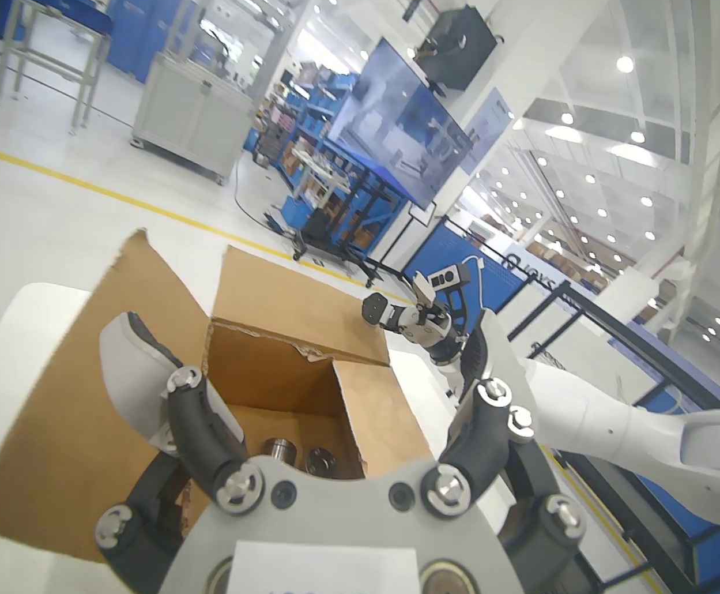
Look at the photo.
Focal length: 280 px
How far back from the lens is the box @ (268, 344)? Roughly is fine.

0.4 m

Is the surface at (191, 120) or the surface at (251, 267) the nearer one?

the surface at (251, 267)

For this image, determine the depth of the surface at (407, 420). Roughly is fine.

0.4 m

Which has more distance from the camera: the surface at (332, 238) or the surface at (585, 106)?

the surface at (585, 106)

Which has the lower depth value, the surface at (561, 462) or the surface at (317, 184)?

the surface at (561, 462)

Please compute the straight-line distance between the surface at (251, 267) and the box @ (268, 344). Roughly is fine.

0.1 m

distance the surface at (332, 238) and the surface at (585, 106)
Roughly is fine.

4.9 m

